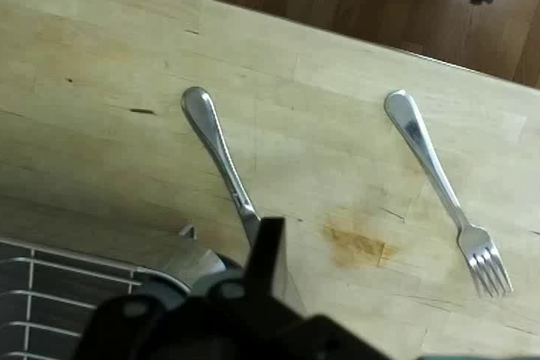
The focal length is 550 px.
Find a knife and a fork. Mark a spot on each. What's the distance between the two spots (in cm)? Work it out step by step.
Knife: pixel (223, 155), depth ≈ 47.2 cm
Fork: pixel (445, 193), depth ≈ 46.8 cm
Offset across the image ≈ 19.4 cm
Depth offset = 47.2 − 46.8 = 0.4 cm
Total distance = √(offset across the image² + depth offset²) = √(19.4² + 0.4²) = 19.4 cm
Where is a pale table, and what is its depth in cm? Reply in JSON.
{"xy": [94, 139], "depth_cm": 48.2}
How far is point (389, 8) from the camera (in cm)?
126.4
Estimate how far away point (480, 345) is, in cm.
50.0
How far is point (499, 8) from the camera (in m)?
1.247
